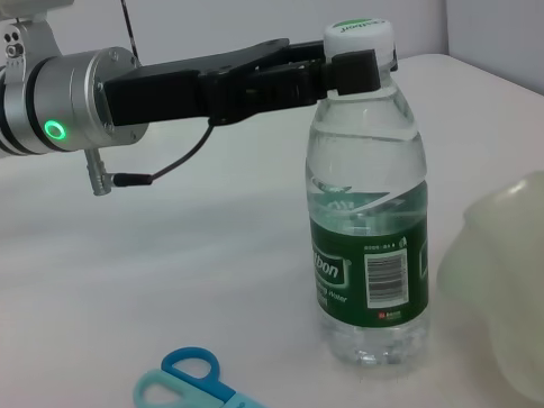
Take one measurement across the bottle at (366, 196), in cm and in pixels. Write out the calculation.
Real size ~ 17.7 cm
Edges: (359, 20), (374, 364)
Size in pixels = sqrt((374 - 359)**2 + (364 - 20)**2) = 344 px
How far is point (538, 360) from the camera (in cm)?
34.5
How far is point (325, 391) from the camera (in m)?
0.359
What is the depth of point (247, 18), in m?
0.768
